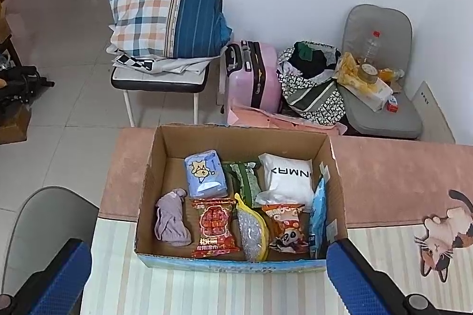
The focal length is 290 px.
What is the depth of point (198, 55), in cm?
120.1
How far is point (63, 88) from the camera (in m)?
1.836
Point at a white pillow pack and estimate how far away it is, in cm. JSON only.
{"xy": [288, 176], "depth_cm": 53.3}
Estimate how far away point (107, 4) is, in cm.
255.7
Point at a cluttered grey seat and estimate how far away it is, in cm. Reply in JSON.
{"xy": [380, 104], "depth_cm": 109.0}
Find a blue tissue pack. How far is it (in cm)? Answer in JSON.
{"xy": [204, 174], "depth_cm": 56.9}
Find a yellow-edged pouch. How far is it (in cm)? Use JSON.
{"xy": [251, 229], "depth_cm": 49.2}
